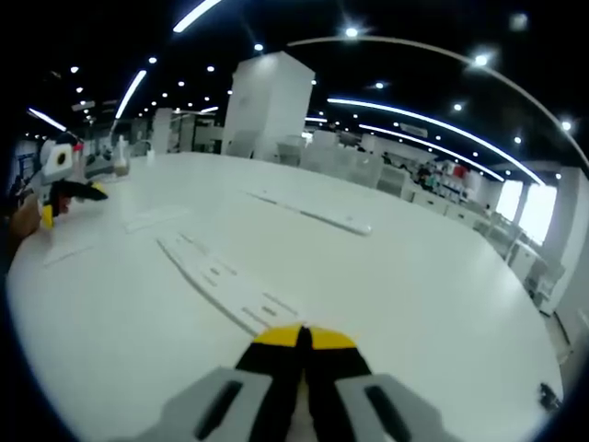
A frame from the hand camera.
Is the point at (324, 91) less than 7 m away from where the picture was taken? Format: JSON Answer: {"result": true}
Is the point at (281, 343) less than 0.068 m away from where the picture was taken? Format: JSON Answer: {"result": false}
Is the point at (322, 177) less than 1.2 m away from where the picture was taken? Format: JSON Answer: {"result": true}
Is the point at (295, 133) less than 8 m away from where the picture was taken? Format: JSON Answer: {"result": true}
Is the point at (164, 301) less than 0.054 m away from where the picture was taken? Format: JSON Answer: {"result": false}
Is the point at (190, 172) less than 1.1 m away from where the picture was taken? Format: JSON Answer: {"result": true}
